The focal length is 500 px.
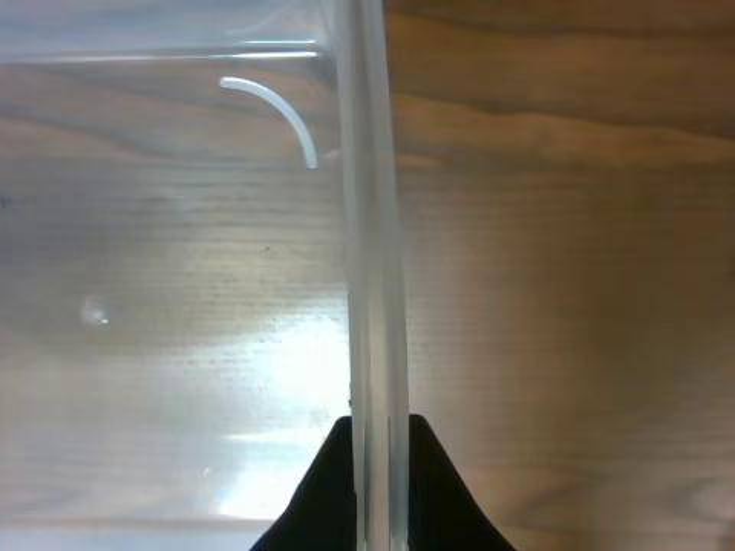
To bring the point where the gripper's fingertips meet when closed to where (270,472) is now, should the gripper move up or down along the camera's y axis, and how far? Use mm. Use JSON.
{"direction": "down", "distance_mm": 70}

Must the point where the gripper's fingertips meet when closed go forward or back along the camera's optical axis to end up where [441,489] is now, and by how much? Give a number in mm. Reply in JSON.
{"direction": "back", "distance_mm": 27}

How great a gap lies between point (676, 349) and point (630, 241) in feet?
0.23

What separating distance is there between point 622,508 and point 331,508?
0.30 metres

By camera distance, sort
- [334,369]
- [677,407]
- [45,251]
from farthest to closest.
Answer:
[677,407] > [334,369] > [45,251]

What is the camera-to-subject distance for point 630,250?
208mm

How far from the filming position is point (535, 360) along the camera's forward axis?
0.23m

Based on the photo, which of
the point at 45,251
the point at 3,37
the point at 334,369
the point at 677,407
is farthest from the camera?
the point at 677,407

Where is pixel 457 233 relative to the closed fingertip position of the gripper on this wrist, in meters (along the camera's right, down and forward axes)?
(0.035, -0.051, 0.105)

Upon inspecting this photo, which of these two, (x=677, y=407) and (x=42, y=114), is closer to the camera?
(x=42, y=114)

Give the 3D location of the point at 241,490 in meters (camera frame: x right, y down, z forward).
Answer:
(-0.068, 0.116, 0.269)

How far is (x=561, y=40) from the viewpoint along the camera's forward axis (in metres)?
0.17

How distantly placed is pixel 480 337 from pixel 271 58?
0.474ft

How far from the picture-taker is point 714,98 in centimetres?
17.8

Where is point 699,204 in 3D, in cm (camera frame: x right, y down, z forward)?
(13.5, -2.9, 19.9)

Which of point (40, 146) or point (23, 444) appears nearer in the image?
point (40, 146)

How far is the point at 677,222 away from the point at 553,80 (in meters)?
0.08

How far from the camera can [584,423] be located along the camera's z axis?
0.844 feet

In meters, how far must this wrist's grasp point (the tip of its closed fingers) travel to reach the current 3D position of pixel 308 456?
0.18

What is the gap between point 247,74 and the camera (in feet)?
0.55

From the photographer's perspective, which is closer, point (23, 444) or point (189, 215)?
point (189, 215)

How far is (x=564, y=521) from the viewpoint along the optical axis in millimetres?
298

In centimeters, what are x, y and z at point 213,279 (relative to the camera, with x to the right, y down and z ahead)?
(-6.3, 0.2, 20.5)

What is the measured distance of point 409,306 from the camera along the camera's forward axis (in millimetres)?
216

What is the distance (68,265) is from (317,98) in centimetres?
12.0

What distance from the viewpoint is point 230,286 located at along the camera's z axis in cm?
20.7

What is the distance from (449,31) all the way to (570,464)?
23.2 centimetres
